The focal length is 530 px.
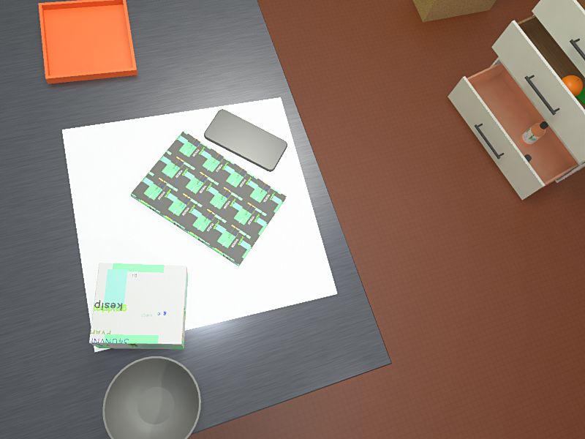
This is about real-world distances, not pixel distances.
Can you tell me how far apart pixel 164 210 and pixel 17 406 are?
15.64 inches

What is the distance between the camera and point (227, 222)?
0.98 metres

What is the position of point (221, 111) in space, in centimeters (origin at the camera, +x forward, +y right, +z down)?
(106.4, -14.4, -21.8)

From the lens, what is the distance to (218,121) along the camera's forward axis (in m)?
1.05

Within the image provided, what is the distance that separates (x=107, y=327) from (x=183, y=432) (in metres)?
0.21

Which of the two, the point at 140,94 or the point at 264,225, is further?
the point at 140,94

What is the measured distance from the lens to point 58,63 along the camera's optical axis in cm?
105.1

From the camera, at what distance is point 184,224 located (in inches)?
38.19

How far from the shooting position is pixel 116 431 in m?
0.82

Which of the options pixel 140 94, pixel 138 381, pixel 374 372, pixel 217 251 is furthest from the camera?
pixel 374 372

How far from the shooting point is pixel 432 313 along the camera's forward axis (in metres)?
1.96

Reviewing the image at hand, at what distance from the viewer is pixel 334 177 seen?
6.860 feet

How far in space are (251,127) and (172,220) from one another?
0.25m

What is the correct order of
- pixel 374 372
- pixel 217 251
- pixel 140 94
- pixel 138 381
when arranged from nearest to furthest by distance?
1. pixel 138 381
2. pixel 217 251
3. pixel 140 94
4. pixel 374 372

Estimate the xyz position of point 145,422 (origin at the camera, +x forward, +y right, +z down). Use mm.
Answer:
(858, -240, 330)

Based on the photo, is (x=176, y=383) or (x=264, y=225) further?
(x=264, y=225)

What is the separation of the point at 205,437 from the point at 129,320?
40.61 inches

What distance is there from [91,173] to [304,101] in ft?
4.38

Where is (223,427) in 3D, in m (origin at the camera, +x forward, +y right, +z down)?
(1.725, -0.226, 0.681)

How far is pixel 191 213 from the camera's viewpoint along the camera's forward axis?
0.98 m

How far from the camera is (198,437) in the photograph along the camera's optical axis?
5.593 ft

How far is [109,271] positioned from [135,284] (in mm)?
47

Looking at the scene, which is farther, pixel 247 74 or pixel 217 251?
pixel 247 74
